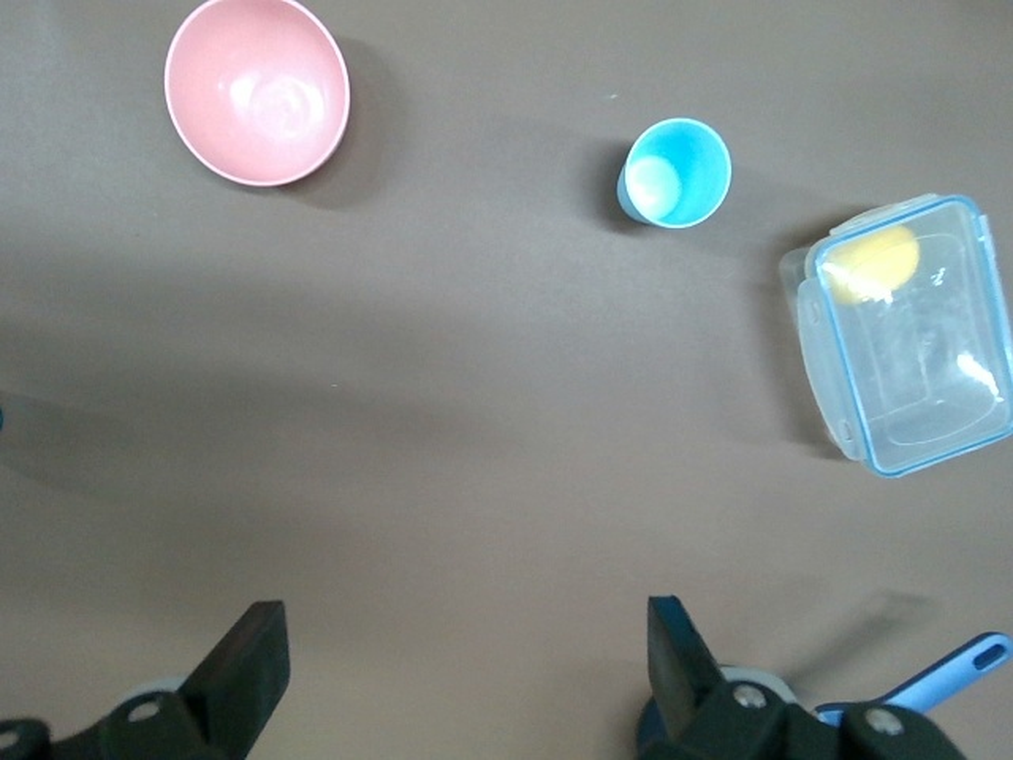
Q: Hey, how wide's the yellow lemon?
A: 5.3 centimetres.
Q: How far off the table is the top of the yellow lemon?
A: 6.1 centimetres.
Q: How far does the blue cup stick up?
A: 6.8 centimetres.
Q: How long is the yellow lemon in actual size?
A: 7.5 centimetres.
